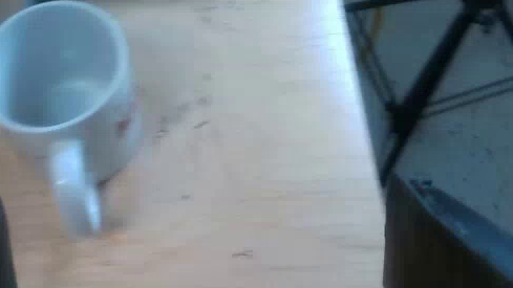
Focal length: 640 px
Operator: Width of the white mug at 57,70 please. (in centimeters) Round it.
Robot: 7 cm
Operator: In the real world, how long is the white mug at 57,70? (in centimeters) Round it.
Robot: 12 cm
